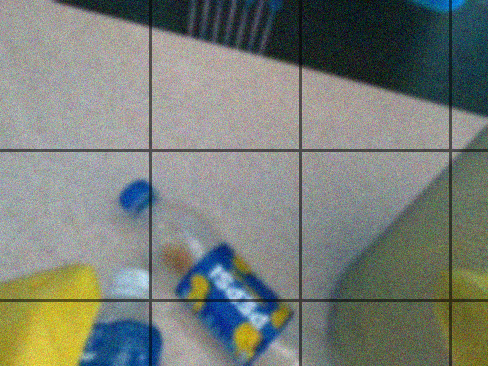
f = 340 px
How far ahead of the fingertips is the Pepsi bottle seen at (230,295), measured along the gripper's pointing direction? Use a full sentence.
In the gripper's forward direction, the gap from the tips to the Pepsi bottle seen at (230,295) measures 10.7 cm.

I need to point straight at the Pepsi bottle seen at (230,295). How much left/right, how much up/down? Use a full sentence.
To line the gripper up with the Pepsi bottle seen at (230,295), it should move 2.5 cm to the left and 12.8 cm down.

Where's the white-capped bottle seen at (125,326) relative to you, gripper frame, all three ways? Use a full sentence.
To land the fingertips on the white-capped bottle seen at (125,326), translate the gripper 9.0 cm to the left, 12.2 cm down and 7.6 cm forward.

